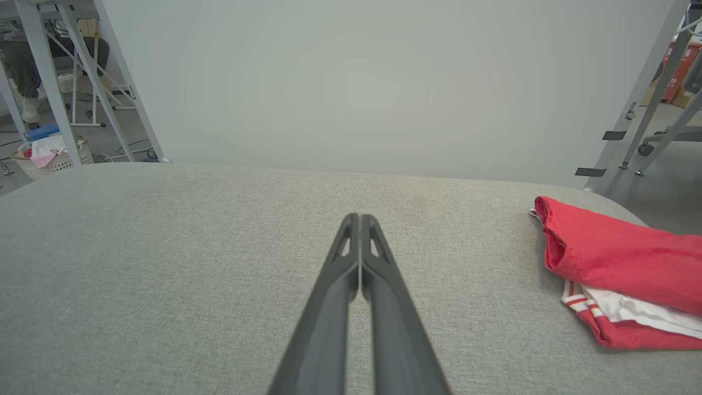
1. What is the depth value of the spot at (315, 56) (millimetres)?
About 591mm
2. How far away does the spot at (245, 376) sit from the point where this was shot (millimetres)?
About 198mm
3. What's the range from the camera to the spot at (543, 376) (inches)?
About 7.6in
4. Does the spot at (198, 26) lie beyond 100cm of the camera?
No
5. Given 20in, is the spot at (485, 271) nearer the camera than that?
Yes
